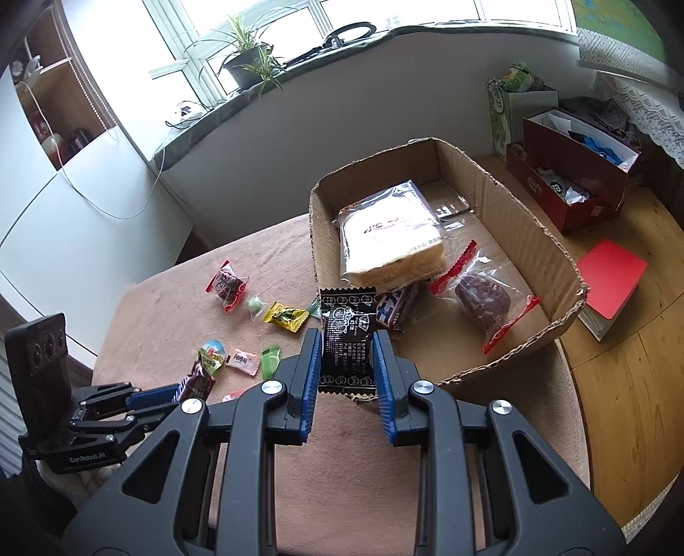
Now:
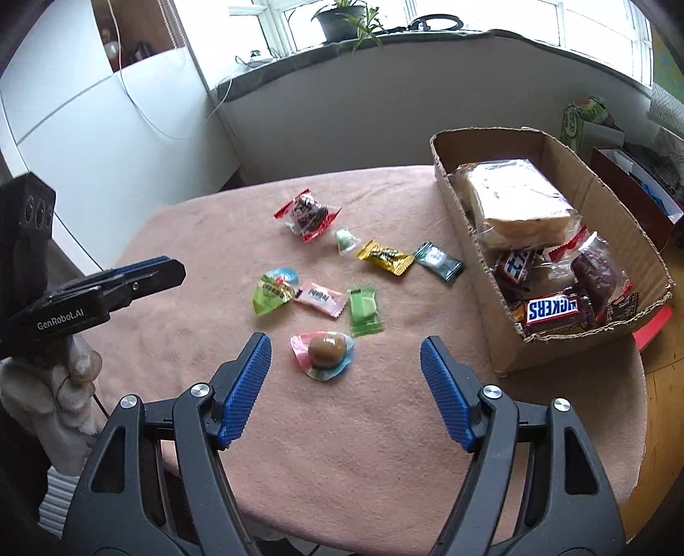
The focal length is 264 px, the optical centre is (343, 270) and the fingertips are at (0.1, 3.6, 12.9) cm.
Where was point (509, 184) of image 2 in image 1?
[376, 224]
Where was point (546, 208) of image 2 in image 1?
[411, 242]
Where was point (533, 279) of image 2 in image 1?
[419, 312]
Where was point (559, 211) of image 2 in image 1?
[427, 242]
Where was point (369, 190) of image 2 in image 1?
[278, 247]
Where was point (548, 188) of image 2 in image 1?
[422, 214]
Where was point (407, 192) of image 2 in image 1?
[308, 242]
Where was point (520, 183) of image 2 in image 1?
[389, 218]
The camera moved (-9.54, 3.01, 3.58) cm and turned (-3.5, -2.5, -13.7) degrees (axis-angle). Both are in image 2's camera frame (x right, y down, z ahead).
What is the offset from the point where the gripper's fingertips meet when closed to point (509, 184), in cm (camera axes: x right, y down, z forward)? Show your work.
Match in image 1: (376, 224)
Lens distortion: too large to triangulate
Depth by eye: about 18.9 cm
Right of the camera: about 14.6 cm
Down from the camera: about -7.5 cm
Offset = (right, down, depth) - fingertips = (14.6, -7.5, 18.9) - (0.1, 3.6, 12.9) = (14.5, -11.1, 6.0) cm
Would the fingertips close on that exact spot? no
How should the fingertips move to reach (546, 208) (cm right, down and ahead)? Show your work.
Match in image 1: (411, 242)
Lens distortion: too large to triangulate
Depth by eye: about 15.9 cm
Right of the camera: about 16.1 cm
Down from the camera: about -4.9 cm
Offset = (right, down, depth) - fingertips = (16.1, -4.9, 15.9) - (0.1, 3.6, 12.9) = (16.0, -8.5, 3.0) cm
Would the fingertips close on that exact spot? no
